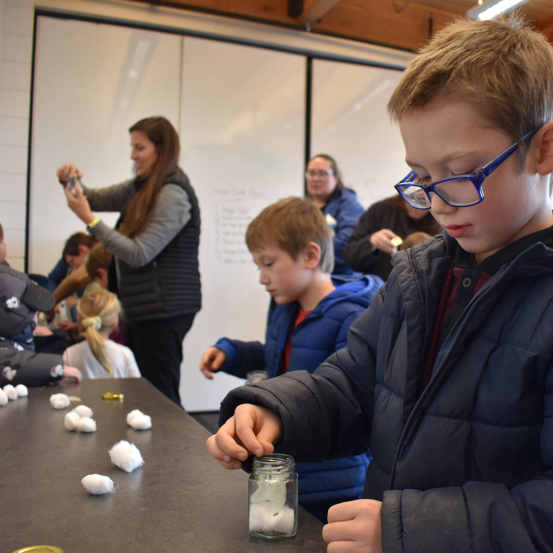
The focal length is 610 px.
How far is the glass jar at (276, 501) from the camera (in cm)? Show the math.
Edges: (272, 453), (272, 539)
True size ≈ 9.3 cm
Size in the image = 539 − 453 = 86 px
Depth = focal length × true size ÷ size in the image = 610 × 9.3 ÷ 86 = 66.0 cm
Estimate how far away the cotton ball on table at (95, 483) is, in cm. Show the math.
Edges: (81, 483), (113, 483)
True size ≈ 4.1 cm
Size in the image = 113 − 81 = 32 px
Depth = focal length × true size ÷ size in the image = 610 × 4.1 ÷ 32 = 78.2 cm
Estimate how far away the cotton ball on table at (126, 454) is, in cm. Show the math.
Edges: (114, 445), (139, 466)
True size ≈ 4.8 cm
Size in the image = √((139 − 114)² + (466 − 445)²) = 33 px
Depth = focal length × true size ÷ size in the image = 610 × 4.8 ÷ 33 = 88.7 cm
